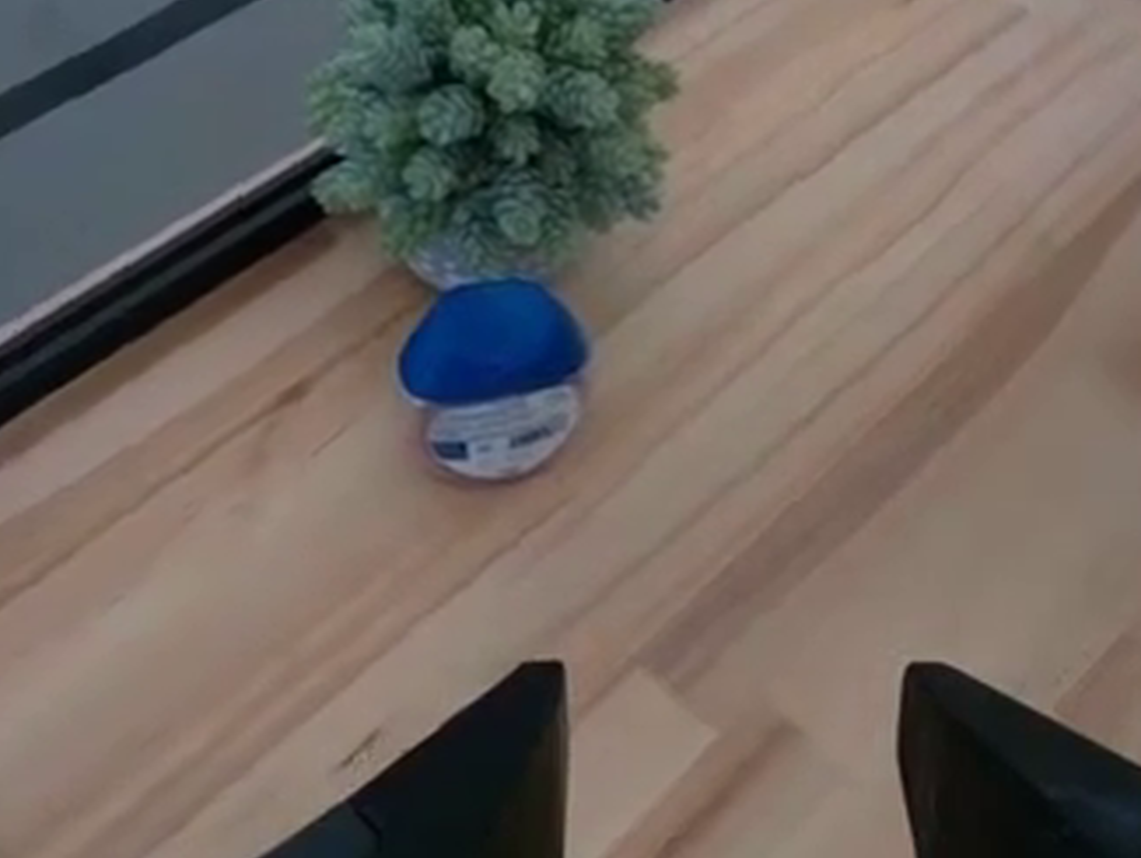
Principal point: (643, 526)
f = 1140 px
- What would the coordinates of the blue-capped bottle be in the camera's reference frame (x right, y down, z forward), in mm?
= (-51, -64, 403)
